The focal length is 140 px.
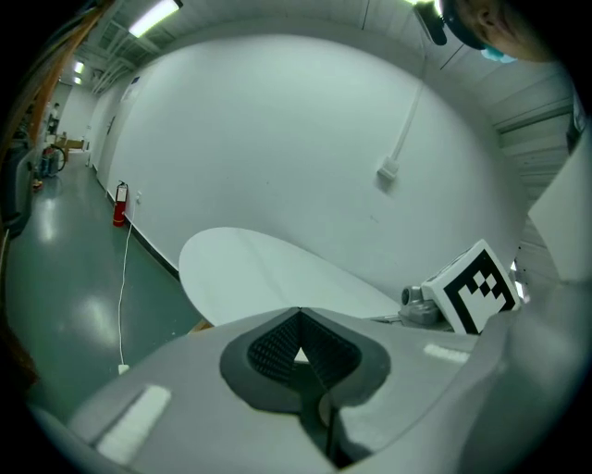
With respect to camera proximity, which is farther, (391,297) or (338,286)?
(391,297)

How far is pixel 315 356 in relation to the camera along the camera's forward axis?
3.27 inches

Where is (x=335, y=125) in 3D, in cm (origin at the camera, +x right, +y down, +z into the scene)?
(19.7, -58.9, 59.1)

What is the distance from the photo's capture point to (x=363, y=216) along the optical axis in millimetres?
672

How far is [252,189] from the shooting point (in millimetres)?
714

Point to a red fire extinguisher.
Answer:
[119,204]

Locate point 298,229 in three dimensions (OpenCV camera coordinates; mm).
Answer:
(6, -53, 727)

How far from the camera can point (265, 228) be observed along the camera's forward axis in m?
0.747

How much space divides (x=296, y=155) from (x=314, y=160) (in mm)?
95

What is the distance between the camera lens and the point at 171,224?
83.1 cm

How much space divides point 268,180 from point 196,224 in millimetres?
565

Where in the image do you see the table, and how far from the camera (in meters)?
(269,268), 0.396 meters

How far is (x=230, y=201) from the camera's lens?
74.2 cm

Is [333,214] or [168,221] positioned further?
[168,221]

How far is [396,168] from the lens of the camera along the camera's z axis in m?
0.562

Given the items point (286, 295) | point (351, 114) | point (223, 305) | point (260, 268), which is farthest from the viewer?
point (351, 114)

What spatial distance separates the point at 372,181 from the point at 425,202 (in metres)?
0.345

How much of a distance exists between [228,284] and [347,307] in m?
0.343

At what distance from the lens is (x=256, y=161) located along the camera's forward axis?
2.232 ft
